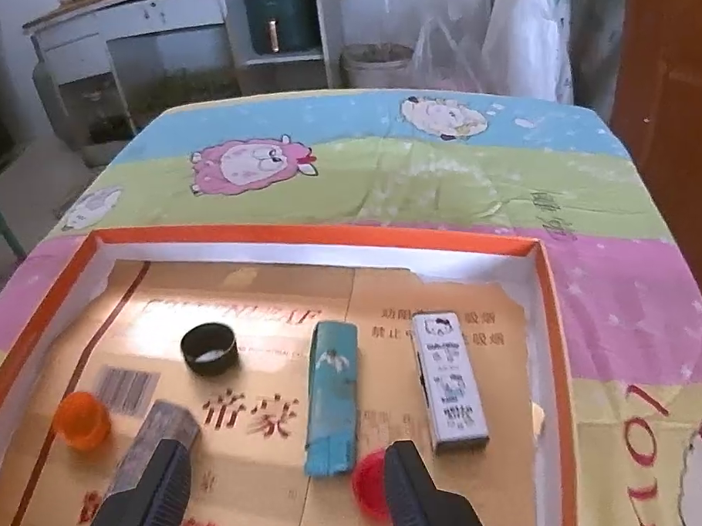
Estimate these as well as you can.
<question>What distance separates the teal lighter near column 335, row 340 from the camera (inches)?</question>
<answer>9.4 in</answer>
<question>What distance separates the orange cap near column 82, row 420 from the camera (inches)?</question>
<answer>9.1 in</answer>
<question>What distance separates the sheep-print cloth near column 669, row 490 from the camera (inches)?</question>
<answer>6.6 in</answer>
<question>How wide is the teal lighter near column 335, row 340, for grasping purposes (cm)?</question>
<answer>2.2 cm</answer>
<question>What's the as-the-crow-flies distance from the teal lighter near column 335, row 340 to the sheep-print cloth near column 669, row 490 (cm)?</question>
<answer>19.1 cm</answer>
